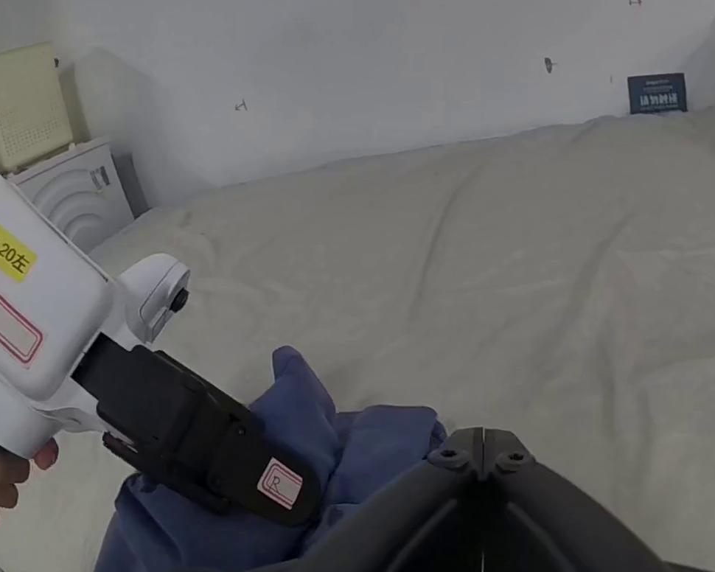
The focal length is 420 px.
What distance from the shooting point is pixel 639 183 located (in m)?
0.488

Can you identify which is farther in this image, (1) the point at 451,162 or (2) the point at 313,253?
(1) the point at 451,162

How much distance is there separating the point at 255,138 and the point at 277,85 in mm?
199

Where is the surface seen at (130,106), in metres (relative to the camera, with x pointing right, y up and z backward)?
(-0.966, 0.671, -1.479)

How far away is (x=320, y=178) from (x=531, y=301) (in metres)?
0.800

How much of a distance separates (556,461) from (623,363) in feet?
0.314

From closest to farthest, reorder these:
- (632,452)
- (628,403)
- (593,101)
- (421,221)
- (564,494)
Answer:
(564,494) < (632,452) < (628,403) < (421,221) < (593,101)

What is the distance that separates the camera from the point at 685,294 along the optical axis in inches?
11.11

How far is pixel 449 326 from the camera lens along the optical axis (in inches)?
14.79

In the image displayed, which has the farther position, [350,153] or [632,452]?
[350,153]

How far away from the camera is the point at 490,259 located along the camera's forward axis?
17.64 inches

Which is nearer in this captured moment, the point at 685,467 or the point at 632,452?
the point at 685,467

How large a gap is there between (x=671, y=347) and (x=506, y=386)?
0.431ft

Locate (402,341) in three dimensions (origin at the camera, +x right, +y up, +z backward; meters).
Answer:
(0.040, -0.051, -0.381)

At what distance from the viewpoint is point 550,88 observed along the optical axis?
965 mm

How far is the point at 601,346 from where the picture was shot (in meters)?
0.282

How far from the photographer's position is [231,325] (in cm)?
50.2

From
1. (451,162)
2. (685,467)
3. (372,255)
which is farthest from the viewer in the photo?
(451,162)

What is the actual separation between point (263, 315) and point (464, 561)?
1.441ft

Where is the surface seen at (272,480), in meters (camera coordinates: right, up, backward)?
(-0.045, -0.091, -0.189)

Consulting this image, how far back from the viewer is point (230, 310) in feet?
1.760

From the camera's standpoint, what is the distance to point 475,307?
1.265 ft

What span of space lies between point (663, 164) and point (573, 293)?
388 millimetres
